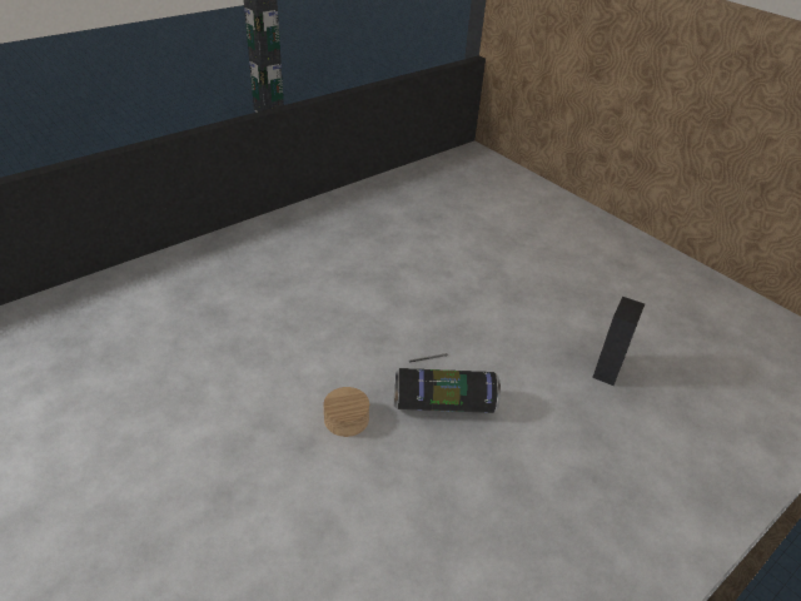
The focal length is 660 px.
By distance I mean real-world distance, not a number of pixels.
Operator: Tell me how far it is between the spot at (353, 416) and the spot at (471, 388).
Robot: 15.2 cm.
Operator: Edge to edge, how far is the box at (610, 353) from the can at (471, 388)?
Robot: 14.9 cm.
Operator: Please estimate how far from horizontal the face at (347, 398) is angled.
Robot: 0°.
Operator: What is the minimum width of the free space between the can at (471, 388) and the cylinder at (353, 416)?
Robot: 3.2 cm.
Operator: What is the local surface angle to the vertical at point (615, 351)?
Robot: 0°.
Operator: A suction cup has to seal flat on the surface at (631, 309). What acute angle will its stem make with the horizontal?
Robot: 90°.
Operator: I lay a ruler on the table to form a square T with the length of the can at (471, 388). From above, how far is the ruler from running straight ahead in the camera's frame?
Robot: 0°.
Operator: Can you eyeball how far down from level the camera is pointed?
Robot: 39°.
